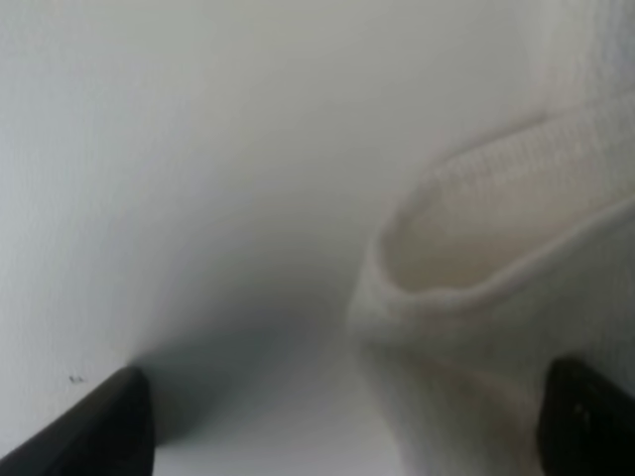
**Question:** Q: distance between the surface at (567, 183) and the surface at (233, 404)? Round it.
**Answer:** 3 inches

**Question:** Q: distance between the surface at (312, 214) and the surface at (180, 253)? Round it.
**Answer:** 1 inch

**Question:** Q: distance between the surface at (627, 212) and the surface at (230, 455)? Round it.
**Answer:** 4 inches

